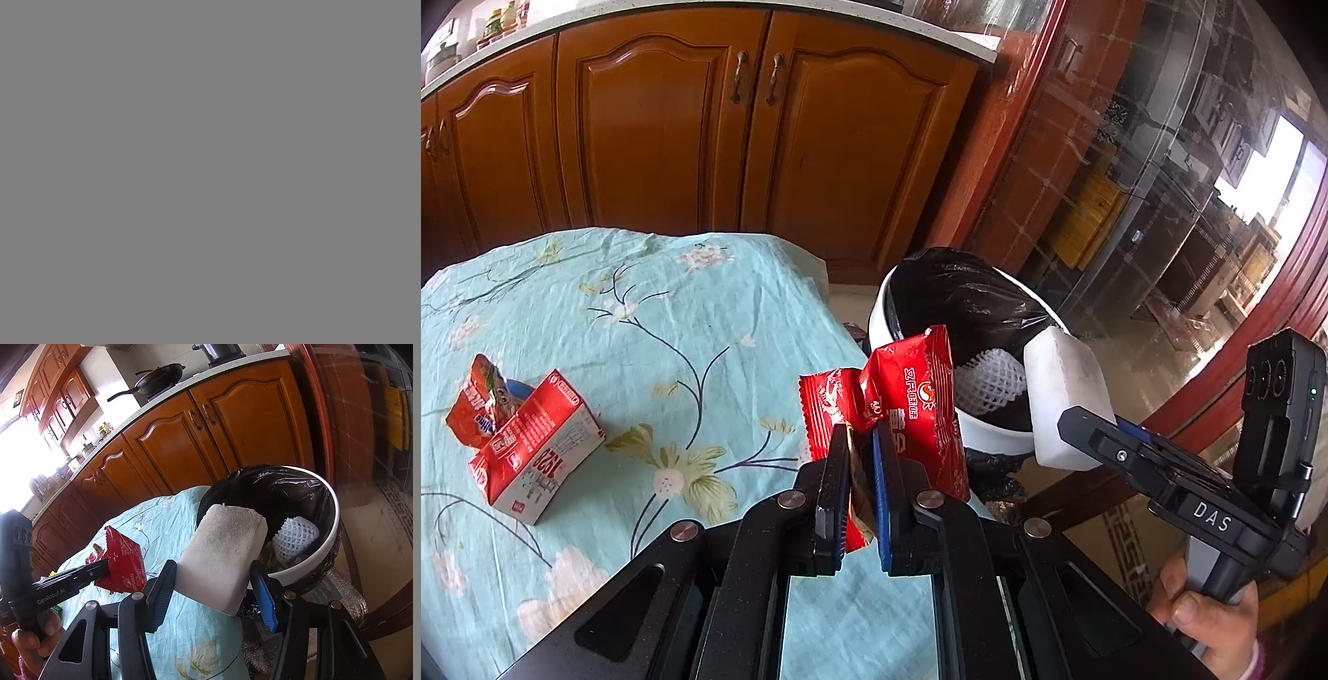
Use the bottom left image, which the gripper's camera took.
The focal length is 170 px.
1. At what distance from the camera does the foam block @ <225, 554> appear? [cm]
Approximately 11 cm.
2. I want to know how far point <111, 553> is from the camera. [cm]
Approximately 15 cm.
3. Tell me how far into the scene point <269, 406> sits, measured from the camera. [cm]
Approximately 57 cm.
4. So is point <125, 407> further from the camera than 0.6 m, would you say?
Yep.
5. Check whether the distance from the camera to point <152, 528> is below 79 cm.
Yep.
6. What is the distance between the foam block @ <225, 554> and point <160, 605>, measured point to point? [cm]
Approximately 5 cm.
